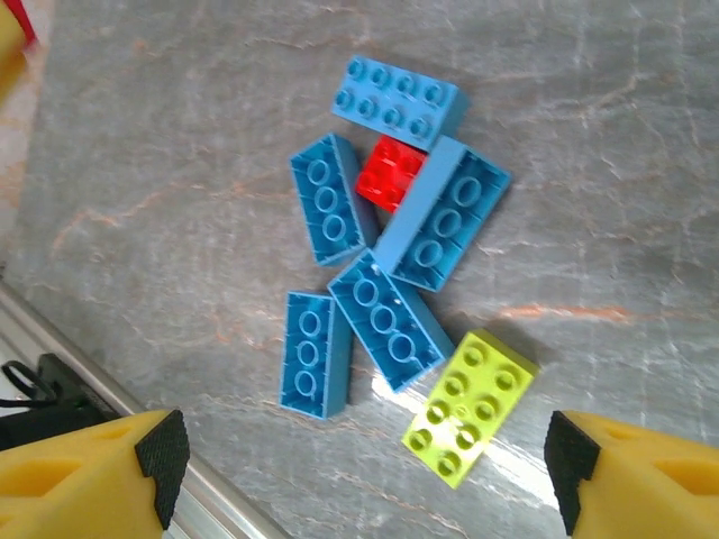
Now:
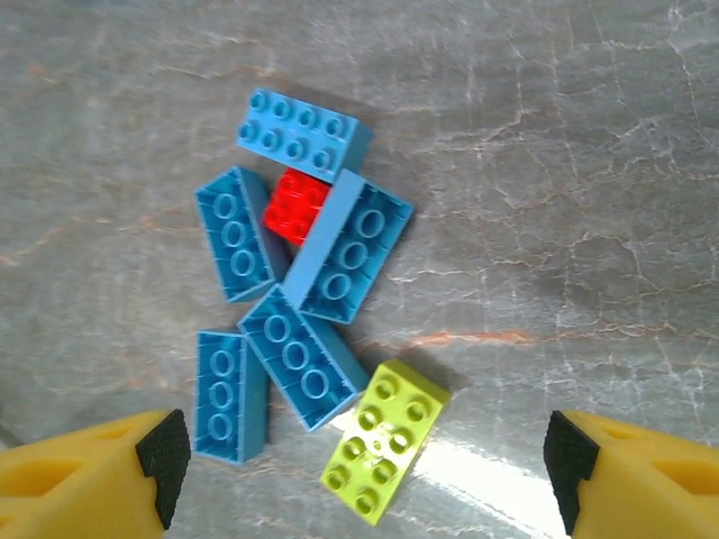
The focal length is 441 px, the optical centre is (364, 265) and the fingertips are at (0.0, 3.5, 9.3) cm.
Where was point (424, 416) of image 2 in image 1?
[513, 385]
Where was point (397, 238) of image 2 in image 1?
[492, 208]
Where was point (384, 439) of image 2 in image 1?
[470, 406]
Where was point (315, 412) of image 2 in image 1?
[399, 376]
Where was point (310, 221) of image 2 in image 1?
[404, 188]
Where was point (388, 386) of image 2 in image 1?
[476, 354]
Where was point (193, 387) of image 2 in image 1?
[279, 346]
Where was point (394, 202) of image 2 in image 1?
[492, 171]
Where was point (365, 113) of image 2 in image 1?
[462, 81]
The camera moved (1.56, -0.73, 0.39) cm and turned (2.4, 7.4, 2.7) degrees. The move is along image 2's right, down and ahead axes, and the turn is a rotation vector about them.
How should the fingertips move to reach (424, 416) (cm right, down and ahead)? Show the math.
Same point in image 1: (513, 385)
Lens distortion: small
With the camera's turn undone = (513, 385) rotated by (-2.4, -7.4, -2.7) degrees = (459, 395)
Shift in x = 459 - 424 = 35 px
Pixels from centre = 459 - 364 = 95 px
Depth = (focal length × move right - pixels from centre × move ahead) / shift = (441 × 1.56 - 95 × 0.39) / 35 = (687.96 - 37.05) / 35 = 650.91 / 35 = 18.6 cm
Right of the camera = (x - centre x) × depth / focal length = (424 - 364) × 18.6 / 441 = 2.5 cm
Down from the camera = (y - centre y) × depth / focal length = (416 - 265) × 18.6 / 441 = 6.4 cm
Offset = (right, down, depth) - fingertips = (2.5, 6.4, 18.6) - (0.0, 3.5, 9.3) = (2.5, 2.9, 9.3) cm
Between the fingers? no
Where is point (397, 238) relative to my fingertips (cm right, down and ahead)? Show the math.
Same point in image 1: (492, 208)
Lens distortion: small
With the camera's turn undone = (492, 208) rotated by (-2.4, -7.4, -2.7) degrees = (429, 224)
Shift in x = 429 - 397 = 32 px
Pixels from centre = 429 - 364 = 65 px
Depth = (focal length × move right - pixels from centre × move ahead) / shift = (441 × 1.56 - 65 × 0.39) / 32 = (687.96 - 25.35) / 32 = 662.61 / 32 = 20.7 cm
Right of the camera = (x - centre x) × depth / focal length = (397 - 364) × 20.7 / 441 = 1.5 cm
Down from the camera = (y - centre y) × depth / focal length = (238 - 265) × 20.7 / 441 = -1.3 cm
Offset = (right, down, depth) - fingertips = (1.5, -1.3, 20.7) - (0.0, 3.5, 9.3) = (1.5, -4.8, 11.4) cm
Between the fingers? no
